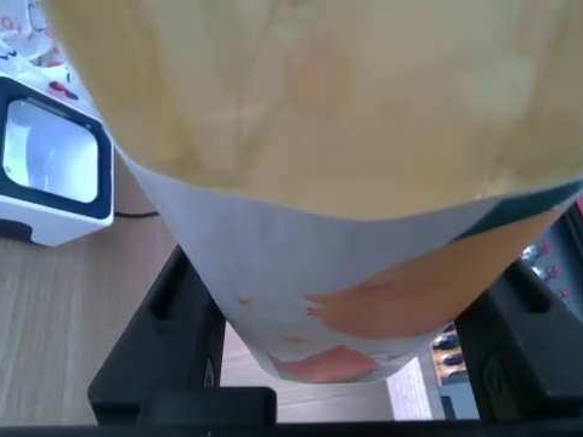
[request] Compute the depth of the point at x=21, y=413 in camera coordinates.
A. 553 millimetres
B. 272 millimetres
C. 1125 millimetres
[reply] B.
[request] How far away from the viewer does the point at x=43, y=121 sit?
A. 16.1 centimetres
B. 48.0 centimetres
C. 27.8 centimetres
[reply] C.
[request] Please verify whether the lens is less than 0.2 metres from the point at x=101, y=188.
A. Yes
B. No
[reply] B.
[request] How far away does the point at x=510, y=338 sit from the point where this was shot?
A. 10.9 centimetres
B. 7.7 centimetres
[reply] B.
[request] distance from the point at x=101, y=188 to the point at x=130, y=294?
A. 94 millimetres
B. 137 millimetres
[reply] B.
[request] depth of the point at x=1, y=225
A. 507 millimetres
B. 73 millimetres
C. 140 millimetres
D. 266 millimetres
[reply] D.
